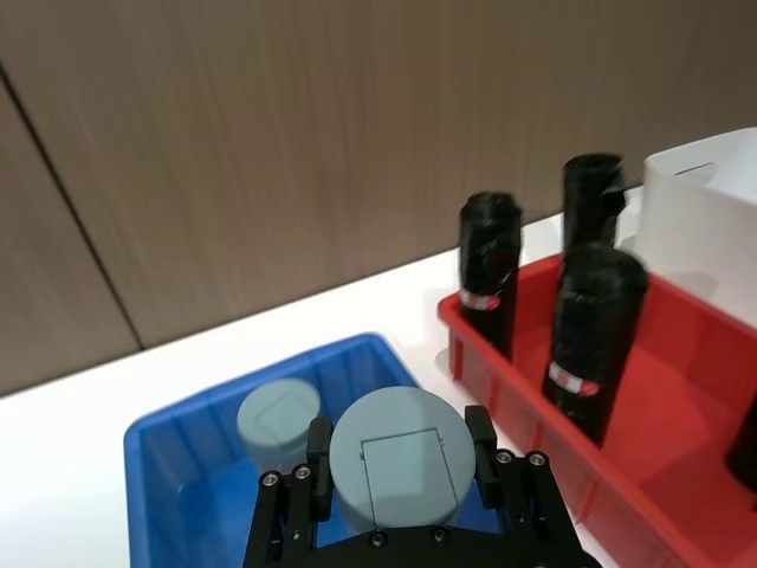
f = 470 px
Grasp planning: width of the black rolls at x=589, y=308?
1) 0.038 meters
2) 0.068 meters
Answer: 1)
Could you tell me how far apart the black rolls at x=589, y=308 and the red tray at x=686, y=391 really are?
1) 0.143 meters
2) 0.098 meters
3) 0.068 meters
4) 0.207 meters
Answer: 4)
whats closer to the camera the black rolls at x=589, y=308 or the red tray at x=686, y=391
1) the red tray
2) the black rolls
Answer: 2)
